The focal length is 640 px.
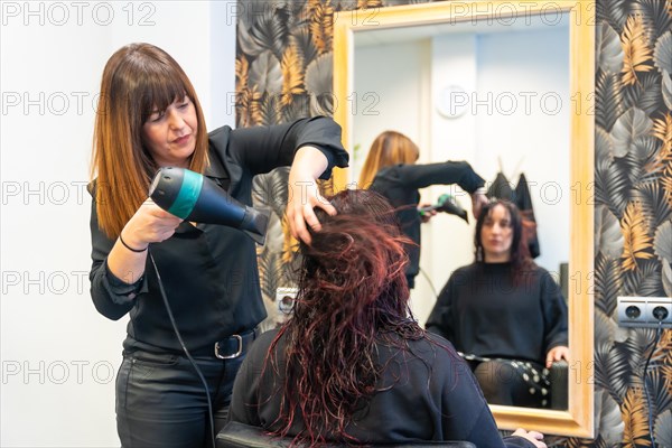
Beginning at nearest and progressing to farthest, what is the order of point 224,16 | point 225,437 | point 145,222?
point 225,437, point 145,222, point 224,16

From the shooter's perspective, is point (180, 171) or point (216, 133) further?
point (216, 133)

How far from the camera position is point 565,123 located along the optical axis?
7.17ft

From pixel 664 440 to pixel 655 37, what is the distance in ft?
4.39

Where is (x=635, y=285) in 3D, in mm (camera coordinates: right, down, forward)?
(1012, 206, 2160)

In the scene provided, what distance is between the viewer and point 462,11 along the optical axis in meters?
2.29

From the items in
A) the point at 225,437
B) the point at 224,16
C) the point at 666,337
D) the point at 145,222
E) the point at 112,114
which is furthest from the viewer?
the point at 224,16

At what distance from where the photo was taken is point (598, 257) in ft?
7.17

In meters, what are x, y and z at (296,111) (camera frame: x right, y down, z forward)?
(-0.16, -0.46, 2.60)

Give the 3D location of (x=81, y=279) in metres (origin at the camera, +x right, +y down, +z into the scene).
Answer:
(-0.99, 0.22, 2.49)

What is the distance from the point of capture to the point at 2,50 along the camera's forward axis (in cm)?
217

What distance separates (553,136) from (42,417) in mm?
2076

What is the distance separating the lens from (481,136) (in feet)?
7.47

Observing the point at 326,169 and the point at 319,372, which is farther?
the point at 326,169

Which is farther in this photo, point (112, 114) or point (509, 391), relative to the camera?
point (509, 391)

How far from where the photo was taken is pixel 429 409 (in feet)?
3.64

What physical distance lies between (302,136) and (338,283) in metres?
0.52

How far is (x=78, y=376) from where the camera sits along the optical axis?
2498 mm

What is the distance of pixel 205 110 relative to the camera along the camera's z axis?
2.47m

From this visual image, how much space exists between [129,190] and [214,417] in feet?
1.98

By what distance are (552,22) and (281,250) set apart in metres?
1.32

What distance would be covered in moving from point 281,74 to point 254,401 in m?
1.66

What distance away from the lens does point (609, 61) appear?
7.14ft
